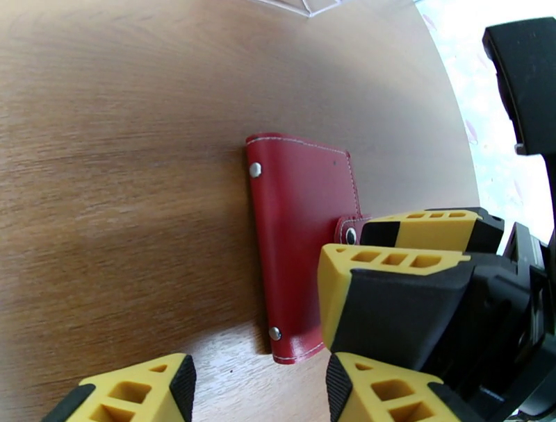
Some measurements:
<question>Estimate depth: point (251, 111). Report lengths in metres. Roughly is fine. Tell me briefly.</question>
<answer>From the viewpoint of this photo, point (251, 111) is 0.14 metres away.</answer>
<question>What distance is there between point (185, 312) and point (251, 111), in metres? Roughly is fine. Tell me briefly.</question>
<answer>A string stretched from point (185, 312) to point (251, 111) would measure 0.10 metres.</answer>
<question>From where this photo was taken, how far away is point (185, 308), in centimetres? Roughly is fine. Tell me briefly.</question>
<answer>From where the picture was taken, point (185, 308) is about 11 centimetres away.</answer>
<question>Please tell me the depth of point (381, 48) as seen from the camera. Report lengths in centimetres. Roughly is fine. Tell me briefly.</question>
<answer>Point (381, 48) has a depth from the camera of 25 centimetres.</answer>
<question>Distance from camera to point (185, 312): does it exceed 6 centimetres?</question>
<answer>Yes.</answer>
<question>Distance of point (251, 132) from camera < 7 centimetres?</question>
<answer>No.</answer>
